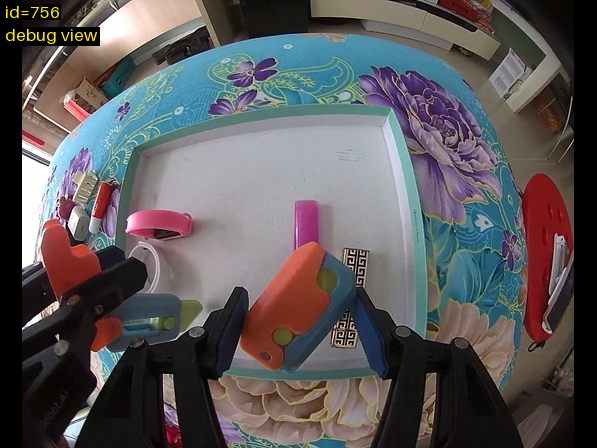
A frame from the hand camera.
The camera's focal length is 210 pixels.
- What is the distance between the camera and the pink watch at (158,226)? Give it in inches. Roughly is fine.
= 6
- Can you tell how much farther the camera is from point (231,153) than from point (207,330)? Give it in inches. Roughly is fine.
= 5
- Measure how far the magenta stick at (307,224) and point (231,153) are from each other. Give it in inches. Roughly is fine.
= 4
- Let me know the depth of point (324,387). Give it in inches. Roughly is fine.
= 6
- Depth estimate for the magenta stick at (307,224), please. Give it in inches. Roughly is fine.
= 7
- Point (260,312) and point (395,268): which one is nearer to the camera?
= point (260,312)
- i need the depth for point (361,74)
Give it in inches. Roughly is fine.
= 8
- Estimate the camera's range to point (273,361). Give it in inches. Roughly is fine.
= 4
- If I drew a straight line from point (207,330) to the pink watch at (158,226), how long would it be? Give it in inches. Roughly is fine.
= 4
